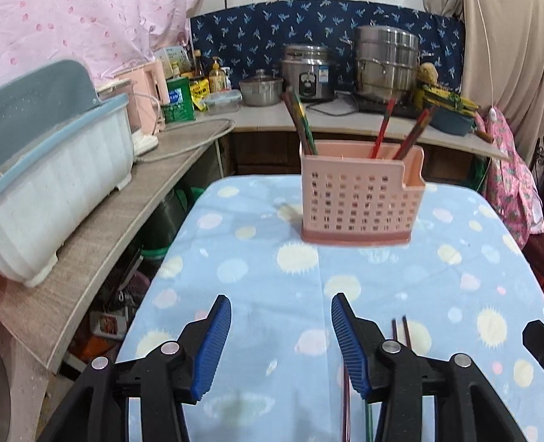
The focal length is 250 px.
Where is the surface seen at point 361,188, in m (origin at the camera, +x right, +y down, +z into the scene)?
(0.119, -0.044, 0.317)

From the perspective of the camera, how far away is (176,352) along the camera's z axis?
70 mm

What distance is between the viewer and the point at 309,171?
32.1cm

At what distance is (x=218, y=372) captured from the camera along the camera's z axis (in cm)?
24.0

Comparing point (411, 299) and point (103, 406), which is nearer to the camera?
point (103, 406)

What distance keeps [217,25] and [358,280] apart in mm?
1372

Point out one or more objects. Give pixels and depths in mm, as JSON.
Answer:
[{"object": "blue spotted cloth", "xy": [263, 263], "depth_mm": 366}, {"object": "rice cooker", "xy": [308, 75], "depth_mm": 892}, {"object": "pink perforated utensil holder", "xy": [361, 197], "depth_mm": 327}]

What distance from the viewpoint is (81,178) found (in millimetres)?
322

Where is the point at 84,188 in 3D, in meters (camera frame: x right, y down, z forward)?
(-0.316, -0.058, 0.335)

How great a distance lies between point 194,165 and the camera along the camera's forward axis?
825 mm

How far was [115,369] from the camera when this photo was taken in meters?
0.06

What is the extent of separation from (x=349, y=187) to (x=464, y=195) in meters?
0.39

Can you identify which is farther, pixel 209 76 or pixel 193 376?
pixel 209 76

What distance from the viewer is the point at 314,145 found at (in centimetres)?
34.5

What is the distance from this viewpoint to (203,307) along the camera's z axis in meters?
0.31

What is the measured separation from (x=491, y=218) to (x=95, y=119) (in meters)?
0.80

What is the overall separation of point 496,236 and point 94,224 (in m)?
0.77

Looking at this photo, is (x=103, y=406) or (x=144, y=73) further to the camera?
(x=144, y=73)
